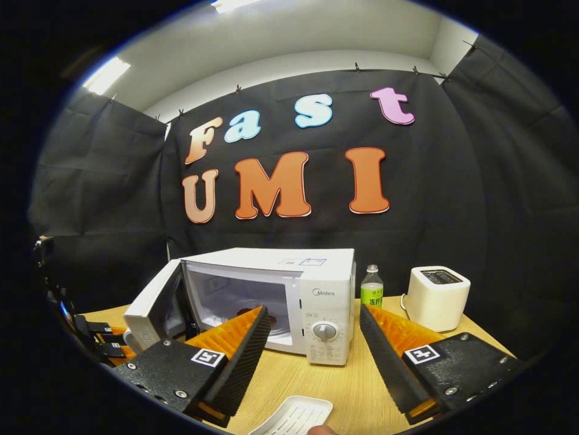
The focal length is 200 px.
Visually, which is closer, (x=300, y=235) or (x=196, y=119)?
(x=300, y=235)

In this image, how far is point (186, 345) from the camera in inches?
2.82

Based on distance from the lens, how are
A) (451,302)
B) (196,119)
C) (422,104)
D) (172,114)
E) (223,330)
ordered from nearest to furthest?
(223,330)
(451,302)
(422,104)
(196,119)
(172,114)

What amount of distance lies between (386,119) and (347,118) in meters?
0.18

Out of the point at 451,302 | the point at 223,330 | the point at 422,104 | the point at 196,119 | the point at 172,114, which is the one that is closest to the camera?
the point at 223,330

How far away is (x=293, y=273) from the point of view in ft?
1.04

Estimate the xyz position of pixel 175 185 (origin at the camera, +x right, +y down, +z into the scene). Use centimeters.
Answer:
(-71.5, -22.4, 103.1)

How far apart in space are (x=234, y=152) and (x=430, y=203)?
3.036ft

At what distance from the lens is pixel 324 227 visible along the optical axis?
732mm

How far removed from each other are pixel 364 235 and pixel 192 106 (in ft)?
5.29

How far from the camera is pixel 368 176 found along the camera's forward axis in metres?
0.68

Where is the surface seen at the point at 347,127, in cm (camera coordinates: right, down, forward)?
(23.3, -43.7, 70.9)

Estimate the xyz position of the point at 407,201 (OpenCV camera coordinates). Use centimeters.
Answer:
(44.6, -7.3, 62.9)

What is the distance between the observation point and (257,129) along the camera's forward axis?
851mm

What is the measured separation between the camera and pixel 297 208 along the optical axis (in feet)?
2.51

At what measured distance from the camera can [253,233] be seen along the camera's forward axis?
0.83 meters

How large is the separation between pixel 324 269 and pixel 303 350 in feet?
0.69

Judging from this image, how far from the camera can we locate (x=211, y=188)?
3.010 feet

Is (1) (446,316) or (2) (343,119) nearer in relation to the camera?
(1) (446,316)

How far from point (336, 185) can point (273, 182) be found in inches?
10.46

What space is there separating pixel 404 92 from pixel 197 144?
119.0 cm

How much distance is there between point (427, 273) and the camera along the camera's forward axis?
0.40m

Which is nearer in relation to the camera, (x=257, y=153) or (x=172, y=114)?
(x=257, y=153)
